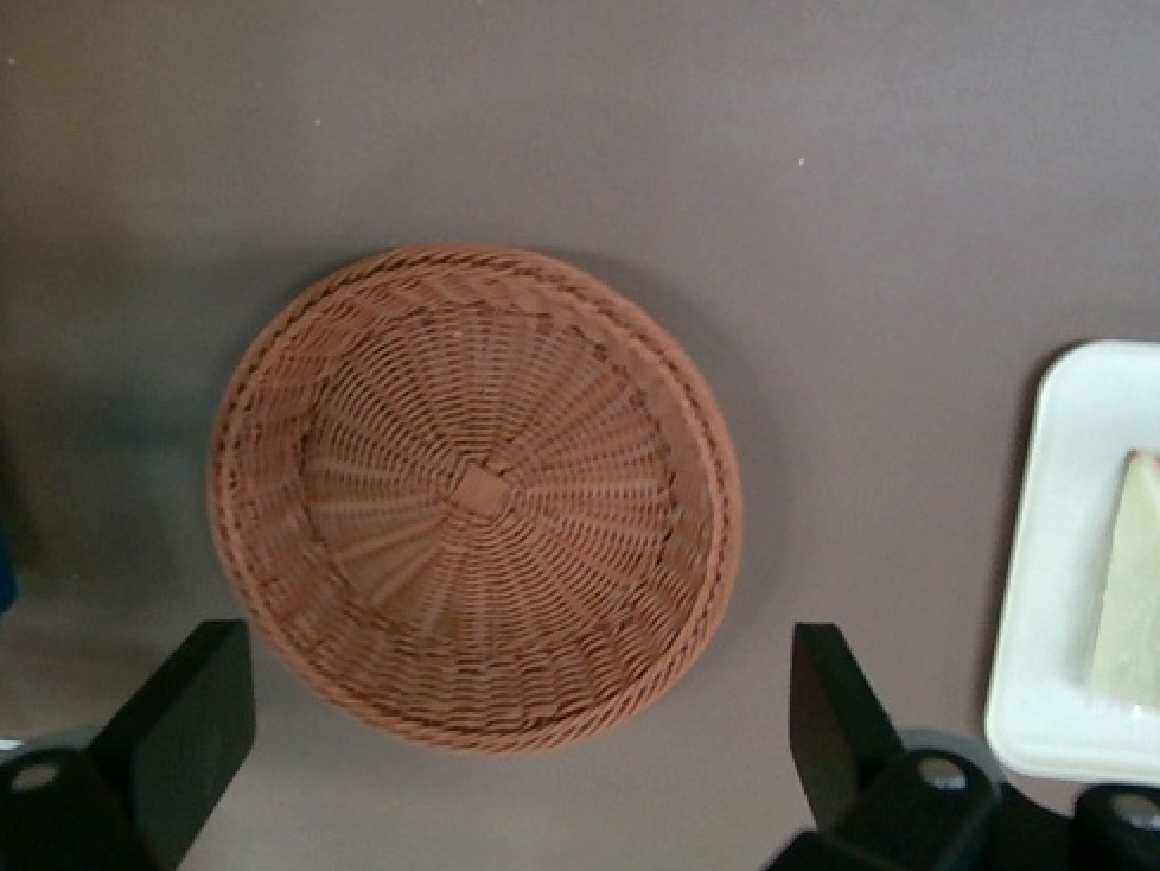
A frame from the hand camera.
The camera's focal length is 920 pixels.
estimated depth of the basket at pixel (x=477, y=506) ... 535 millimeters
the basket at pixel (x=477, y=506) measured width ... 288 millimeters
